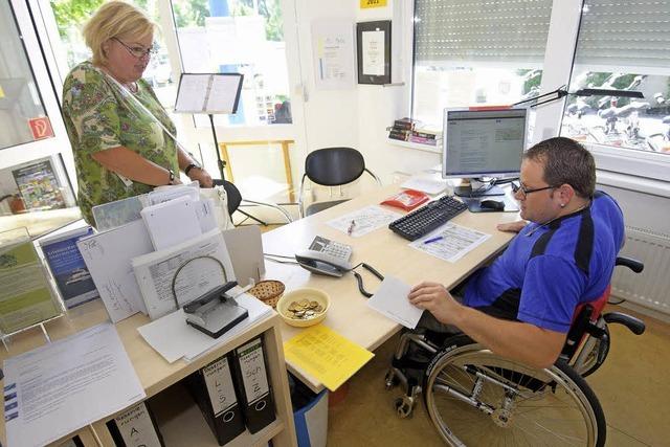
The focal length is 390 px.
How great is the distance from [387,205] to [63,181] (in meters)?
2.68

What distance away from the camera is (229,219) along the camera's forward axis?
1.36 metres

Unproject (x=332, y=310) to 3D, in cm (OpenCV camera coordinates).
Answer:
(-1, 27, 120)

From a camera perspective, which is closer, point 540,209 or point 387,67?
point 540,209

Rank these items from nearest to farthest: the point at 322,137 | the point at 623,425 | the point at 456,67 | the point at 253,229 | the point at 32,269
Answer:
the point at 32,269 → the point at 253,229 → the point at 623,425 → the point at 456,67 → the point at 322,137

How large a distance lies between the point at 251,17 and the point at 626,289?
3126 millimetres

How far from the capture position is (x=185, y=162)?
79.3 inches

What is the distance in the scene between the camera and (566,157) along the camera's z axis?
116 cm

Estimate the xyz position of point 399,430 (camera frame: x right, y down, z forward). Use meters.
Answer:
(0.27, 0.88, 1.63)

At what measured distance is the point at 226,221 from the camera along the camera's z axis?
1.27 meters

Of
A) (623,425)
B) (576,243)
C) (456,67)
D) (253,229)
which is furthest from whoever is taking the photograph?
(456,67)

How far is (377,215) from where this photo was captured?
73.3 inches

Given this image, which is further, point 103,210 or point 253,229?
point 253,229

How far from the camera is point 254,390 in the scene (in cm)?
102

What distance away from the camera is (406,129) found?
2.91 meters

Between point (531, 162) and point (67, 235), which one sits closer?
point (67, 235)

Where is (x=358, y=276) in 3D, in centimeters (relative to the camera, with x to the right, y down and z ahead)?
(8, 19, 135)

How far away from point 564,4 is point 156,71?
312 centimetres

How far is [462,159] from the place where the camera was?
6.55 ft

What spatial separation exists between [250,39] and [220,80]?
0.59m

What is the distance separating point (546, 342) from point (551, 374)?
13cm

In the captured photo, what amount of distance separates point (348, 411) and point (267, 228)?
207 centimetres

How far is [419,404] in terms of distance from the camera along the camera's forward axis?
173 centimetres
